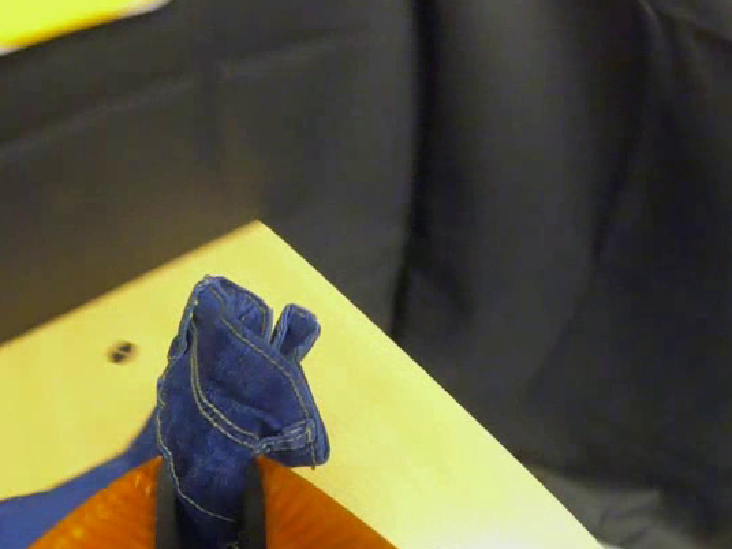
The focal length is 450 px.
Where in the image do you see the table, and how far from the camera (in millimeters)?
30,402, 287mm
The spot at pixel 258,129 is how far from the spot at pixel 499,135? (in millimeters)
~272mm
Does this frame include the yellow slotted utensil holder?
no
